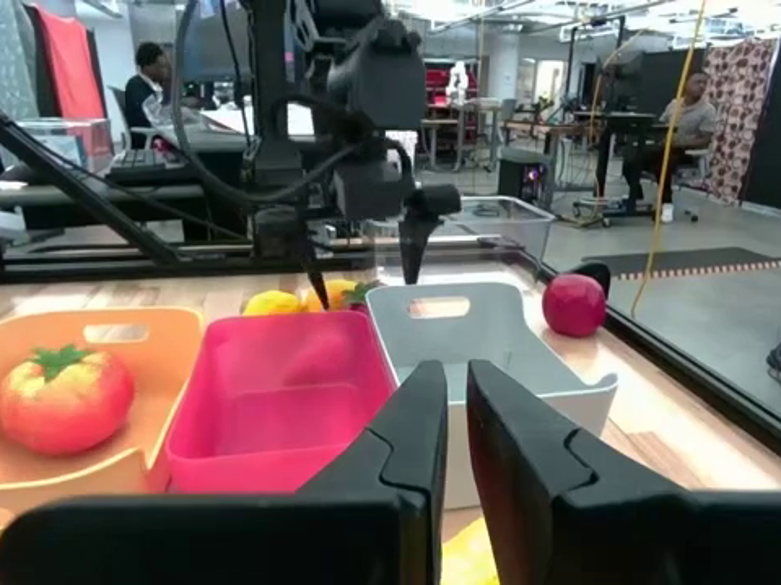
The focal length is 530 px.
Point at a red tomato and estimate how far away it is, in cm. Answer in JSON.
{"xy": [67, 390], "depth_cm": 33.5}
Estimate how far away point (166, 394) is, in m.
0.41
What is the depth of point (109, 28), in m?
3.82
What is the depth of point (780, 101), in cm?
520.4
